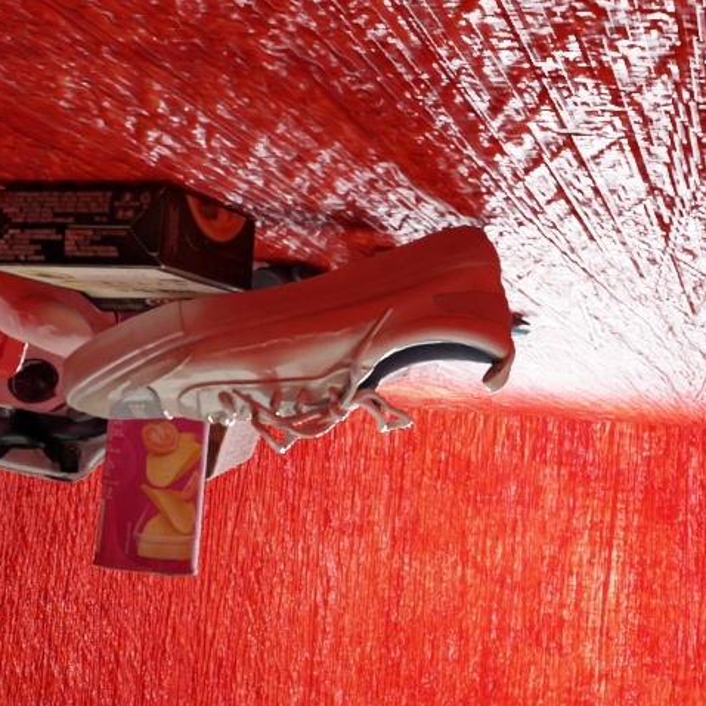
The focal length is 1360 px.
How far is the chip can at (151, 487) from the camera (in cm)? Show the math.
Edges: (158, 419), (145, 573)
Real size across the view ≈ 10.3 cm
Size in pixels = √((158 − 145)² + (573 − 419)²) = 155 px
Depth = focal length × real size ÷ size in pixels = 1360 × 10.3 ÷ 155 = 90.4 cm
